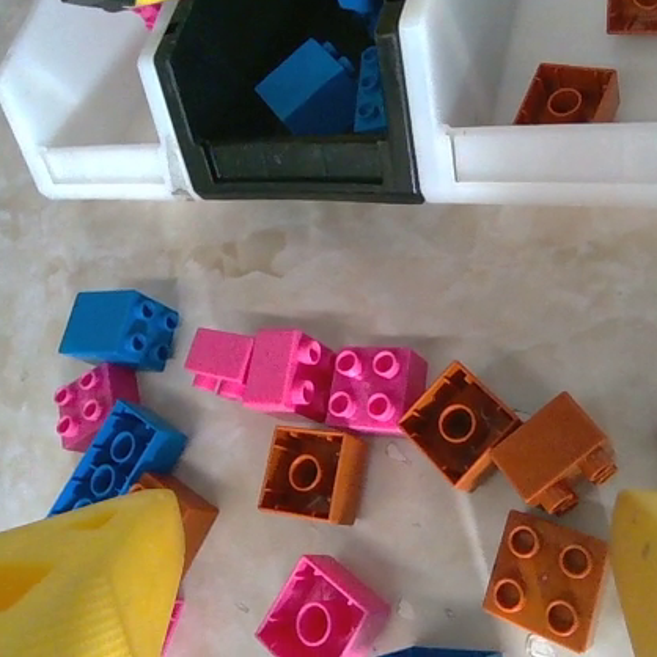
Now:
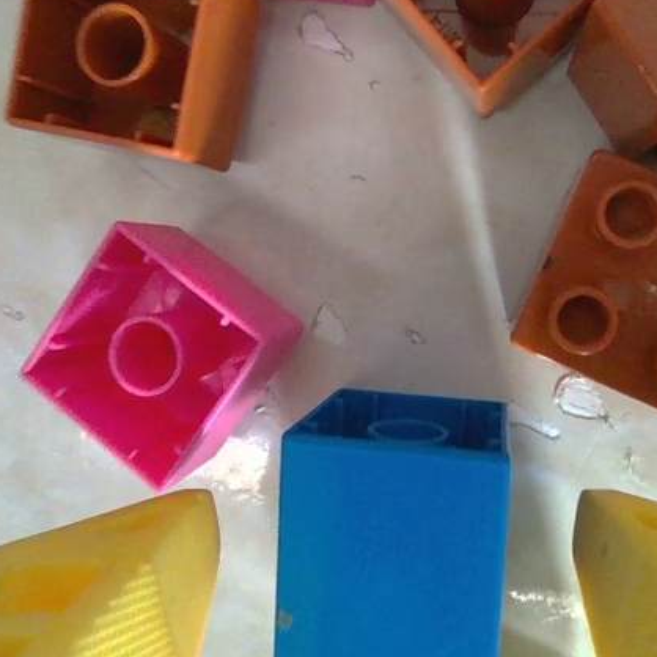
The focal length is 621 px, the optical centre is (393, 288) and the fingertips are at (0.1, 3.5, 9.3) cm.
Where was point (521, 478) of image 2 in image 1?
out of view
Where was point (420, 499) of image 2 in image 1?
out of view
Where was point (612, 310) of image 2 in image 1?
[520, 589]
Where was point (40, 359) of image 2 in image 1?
[265, 626]
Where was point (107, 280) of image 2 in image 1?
[296, 585]
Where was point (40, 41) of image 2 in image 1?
[275, 472]
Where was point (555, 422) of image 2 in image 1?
out of view
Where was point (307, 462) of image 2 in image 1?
out of view
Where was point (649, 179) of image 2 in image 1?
[529, 524]
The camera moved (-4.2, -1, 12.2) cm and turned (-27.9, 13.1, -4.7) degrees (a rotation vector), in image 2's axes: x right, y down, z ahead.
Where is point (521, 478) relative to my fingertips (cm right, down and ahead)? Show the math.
In image 1: out of view, so can't triangulate
Estimated depth ≈ 11.2 cm
Right of the camera = (x - centre x) · depth / focal length = (521 - 393) · 11.2 / 621 = 2.3 cm
Down from the camera = (y - centre y) · depth / focal length = (478 - 288) · 11.2 / 621 = 3.4 cm
Offset = (right, down, depth) - fingertips = (2.3, 3.4, 11.2) - (0.1, 3.5, 9.3) = (2.2, -0.1, 1.9) cm
Between the fingers? no
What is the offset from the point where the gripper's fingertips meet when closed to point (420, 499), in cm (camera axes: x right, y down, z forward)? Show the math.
In image 1: out of view, so can't triangulate
Estimated depth ≈ 8.3 cm
Right of the camera = (x - centre x) · depth / focal length = (420 - 393) · 8.3 / 621 = 0.4 cm
Down from the camera = (y - centre y) · depth / focal length = (499 - 288) · 8.3 / 621 = 2.8 cm
Offset = (right, down, depth) - fingertips = (0.4, 2.8, 8.3) - (0.1, 3.5, 9.3) = (0.3, -0.7, -1.0) cm
Between the fingers? maybe
